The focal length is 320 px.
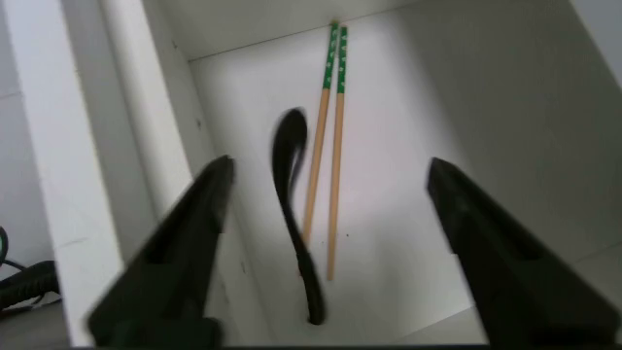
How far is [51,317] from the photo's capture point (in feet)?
1.277

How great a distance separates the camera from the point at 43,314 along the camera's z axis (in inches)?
15.42
